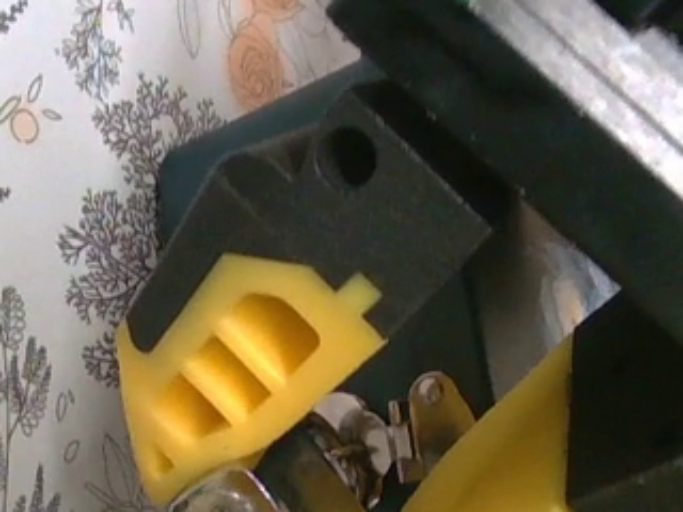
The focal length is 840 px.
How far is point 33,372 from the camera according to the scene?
17.0cm

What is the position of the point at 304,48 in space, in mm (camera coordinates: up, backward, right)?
(66, -274, -13)

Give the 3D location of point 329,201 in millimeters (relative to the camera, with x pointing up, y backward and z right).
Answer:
(5, -84, -1)

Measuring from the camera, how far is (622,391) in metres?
0.094

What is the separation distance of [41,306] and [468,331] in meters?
0.091

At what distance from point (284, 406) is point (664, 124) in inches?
2.05

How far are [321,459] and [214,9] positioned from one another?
0.512 ft

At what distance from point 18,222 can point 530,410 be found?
0.115 metres

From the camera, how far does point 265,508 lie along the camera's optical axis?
0.358ft

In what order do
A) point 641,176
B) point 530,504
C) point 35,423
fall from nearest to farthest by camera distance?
point 641,176 < point 530,504 < point 35,423

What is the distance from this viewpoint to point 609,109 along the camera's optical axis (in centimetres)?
7.1

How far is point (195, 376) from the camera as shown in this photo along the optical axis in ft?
0.343

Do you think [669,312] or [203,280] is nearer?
[669,312]

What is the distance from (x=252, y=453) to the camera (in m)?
0.107

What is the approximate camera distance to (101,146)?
0.195 meters

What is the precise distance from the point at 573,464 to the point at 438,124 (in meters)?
0.039

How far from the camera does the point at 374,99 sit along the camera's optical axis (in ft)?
0.264

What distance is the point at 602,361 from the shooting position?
103 millimetres

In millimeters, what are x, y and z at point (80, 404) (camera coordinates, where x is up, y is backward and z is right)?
(-33, -180, -59)

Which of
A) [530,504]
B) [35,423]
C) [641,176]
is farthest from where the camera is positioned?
[35,423]

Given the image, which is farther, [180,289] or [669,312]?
[180,289]

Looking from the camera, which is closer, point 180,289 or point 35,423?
point 180,289
